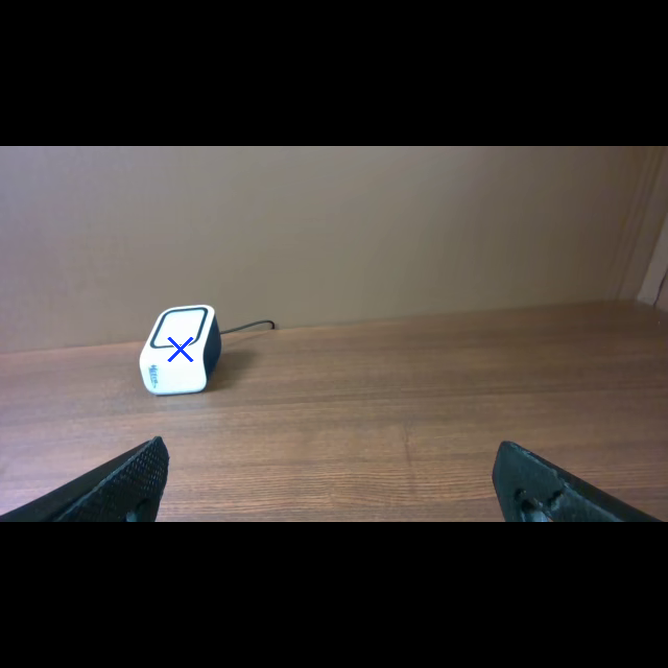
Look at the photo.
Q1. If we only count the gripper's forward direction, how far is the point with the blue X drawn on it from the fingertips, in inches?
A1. It's 13.1 in.

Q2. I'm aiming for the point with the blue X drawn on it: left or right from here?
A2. The point with the blue X drawn on it? left.

